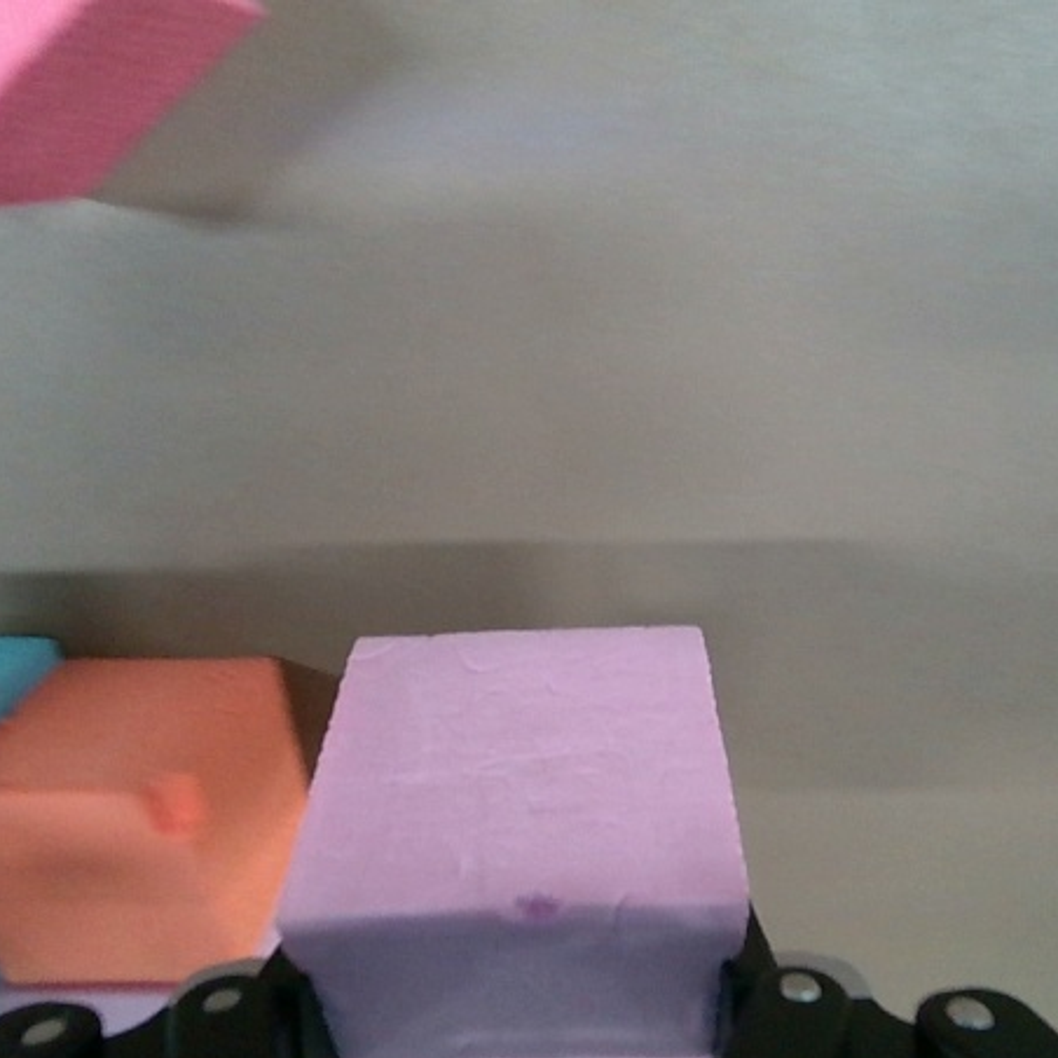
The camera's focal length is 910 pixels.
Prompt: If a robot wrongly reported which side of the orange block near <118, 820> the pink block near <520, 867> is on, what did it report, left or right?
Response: Left

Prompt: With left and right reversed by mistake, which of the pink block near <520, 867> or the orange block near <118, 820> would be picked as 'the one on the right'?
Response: The orange block

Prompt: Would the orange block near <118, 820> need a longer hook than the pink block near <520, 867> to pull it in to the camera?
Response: Yes

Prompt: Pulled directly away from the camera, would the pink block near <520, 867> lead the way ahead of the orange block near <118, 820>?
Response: No

